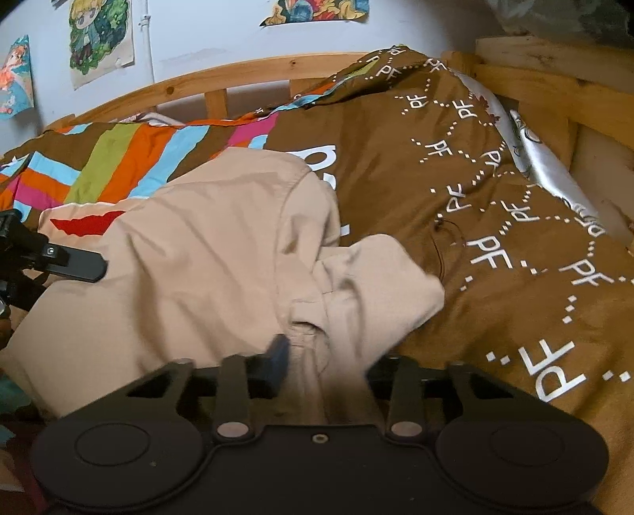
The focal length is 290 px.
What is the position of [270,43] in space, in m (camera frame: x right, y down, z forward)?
(-0.114, -0.520, 0.517)

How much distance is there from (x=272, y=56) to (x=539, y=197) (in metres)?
0.618

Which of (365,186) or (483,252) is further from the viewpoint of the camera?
(365,186)

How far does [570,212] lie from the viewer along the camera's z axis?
0.183m

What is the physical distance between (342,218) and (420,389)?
9.66 inches

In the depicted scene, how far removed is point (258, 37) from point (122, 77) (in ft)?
1.317

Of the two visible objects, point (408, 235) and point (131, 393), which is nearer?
point (131, 393)

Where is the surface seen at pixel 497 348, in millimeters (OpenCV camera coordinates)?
(88, 38, 125)

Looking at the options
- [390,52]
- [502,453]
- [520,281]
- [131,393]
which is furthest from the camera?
[390,52]

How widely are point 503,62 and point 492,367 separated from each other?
1.793ft

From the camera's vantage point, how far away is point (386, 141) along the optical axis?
33.7cm

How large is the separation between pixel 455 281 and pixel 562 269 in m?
0.076

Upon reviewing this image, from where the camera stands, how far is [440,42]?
0.479 m

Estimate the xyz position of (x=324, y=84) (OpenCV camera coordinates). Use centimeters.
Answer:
(0.7, -36.3, 48.8)

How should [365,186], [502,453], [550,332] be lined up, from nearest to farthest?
[502,453]
[550,332]
[365,186]

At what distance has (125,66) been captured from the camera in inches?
20.29

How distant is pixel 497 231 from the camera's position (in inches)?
7.48

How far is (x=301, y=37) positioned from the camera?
0.507 metres

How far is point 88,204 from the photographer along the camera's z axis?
1.341ft

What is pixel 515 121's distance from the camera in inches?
12.32

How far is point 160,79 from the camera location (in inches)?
21.94

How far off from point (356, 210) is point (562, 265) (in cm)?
20.4

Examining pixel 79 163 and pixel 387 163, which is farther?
pixel 79 163
